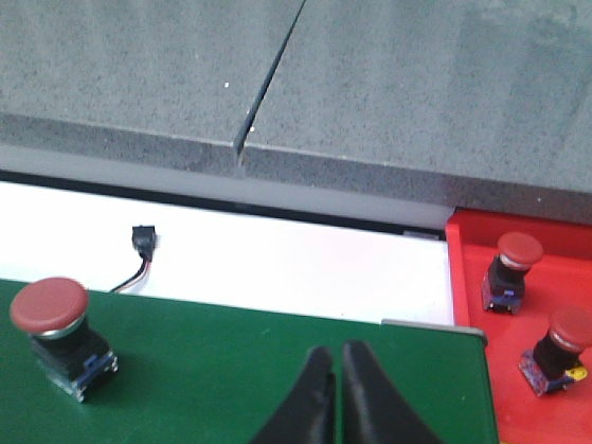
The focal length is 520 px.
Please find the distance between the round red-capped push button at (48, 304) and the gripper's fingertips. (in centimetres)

22.1

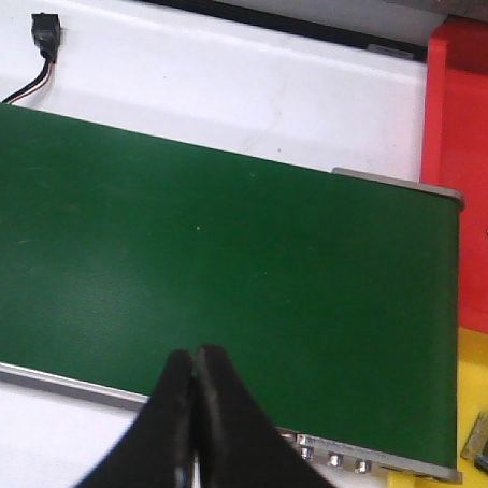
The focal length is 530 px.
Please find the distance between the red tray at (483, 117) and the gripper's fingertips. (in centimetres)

40.0

